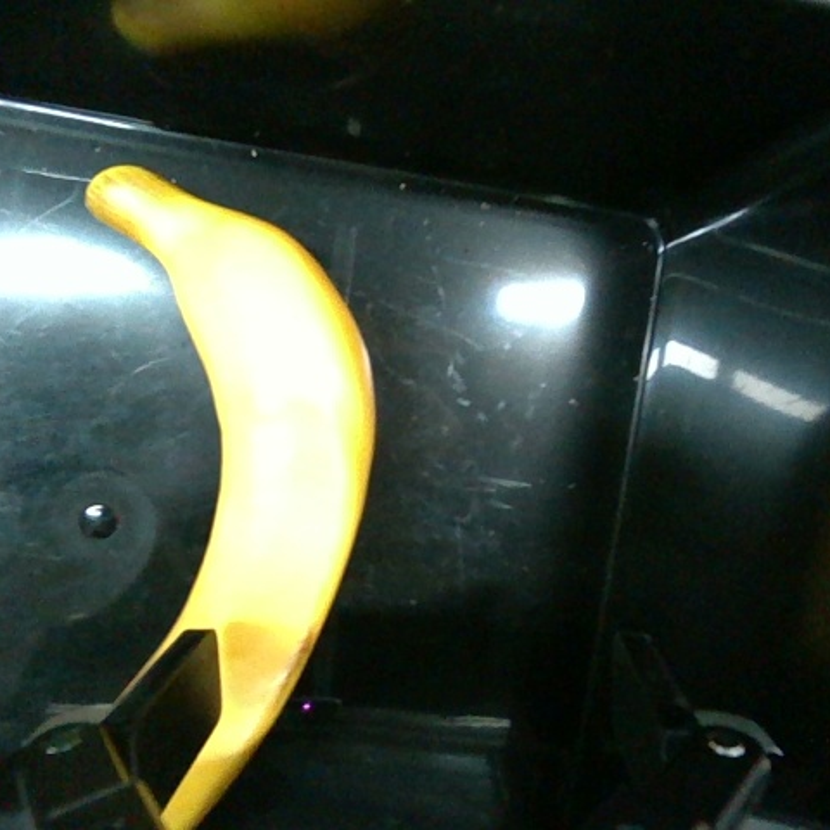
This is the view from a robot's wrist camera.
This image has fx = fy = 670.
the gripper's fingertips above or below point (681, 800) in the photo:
Above
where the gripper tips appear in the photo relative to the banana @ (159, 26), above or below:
Below
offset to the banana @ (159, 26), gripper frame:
Left by 4.9 cm / up by 14.3 cm / back by 2.0 cm
